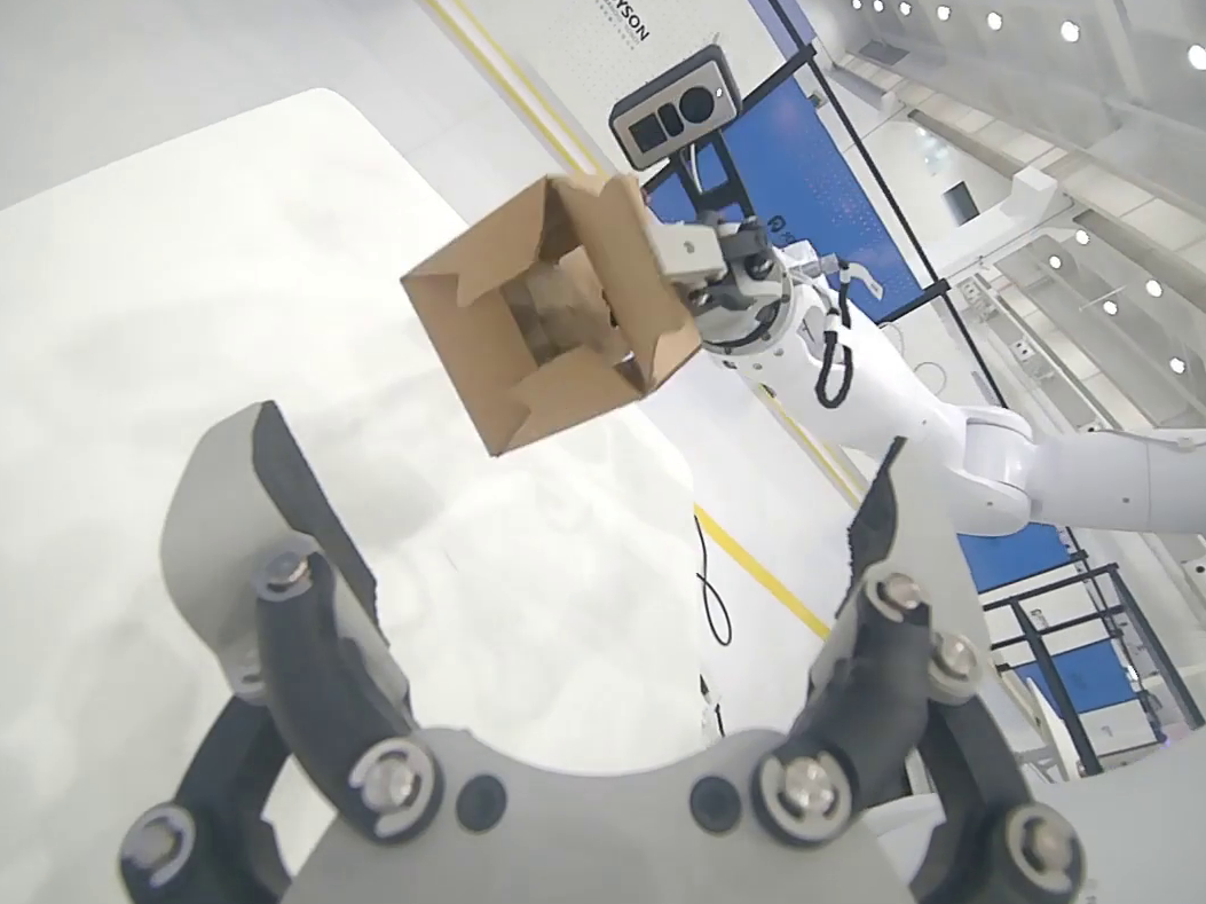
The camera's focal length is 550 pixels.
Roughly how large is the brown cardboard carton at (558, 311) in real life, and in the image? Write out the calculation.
Real size ≈ 7.9 cm
Edges: (505, 204), (608, 410)
Apparent size = √((608 − 505)² + (410 − 204)²) = 230 px
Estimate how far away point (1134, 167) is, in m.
4.212
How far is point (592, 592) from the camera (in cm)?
46.3
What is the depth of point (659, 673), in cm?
48.0
